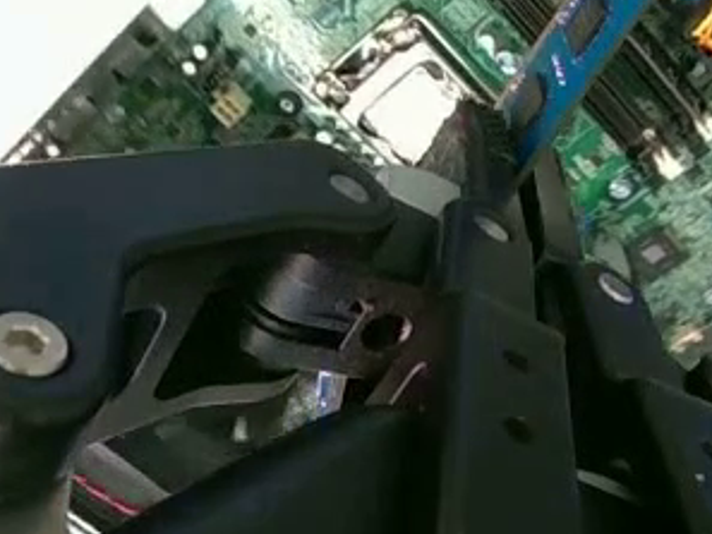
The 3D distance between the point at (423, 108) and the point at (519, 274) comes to 25 centimetres.
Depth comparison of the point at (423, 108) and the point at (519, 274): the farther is the point at (423, 108).
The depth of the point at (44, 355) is 8 centimetres.
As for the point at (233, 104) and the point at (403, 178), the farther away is the point at (233, 104).
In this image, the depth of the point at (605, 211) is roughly 38 centimetres.
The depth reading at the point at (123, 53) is 38 centimetres.
